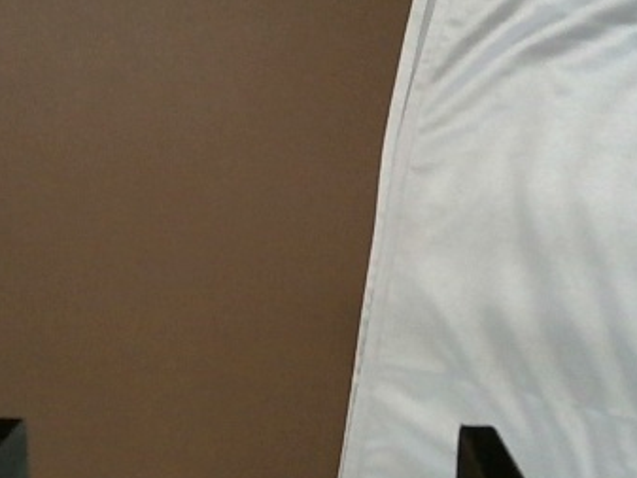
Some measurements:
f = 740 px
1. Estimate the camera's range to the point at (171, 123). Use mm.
550 mm
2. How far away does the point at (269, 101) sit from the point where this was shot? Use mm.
546 mm
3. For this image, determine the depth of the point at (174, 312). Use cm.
57.3 cm
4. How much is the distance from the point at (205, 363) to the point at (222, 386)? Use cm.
2.2 cm
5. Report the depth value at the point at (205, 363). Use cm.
58.0 cm
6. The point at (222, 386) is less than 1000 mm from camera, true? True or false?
true
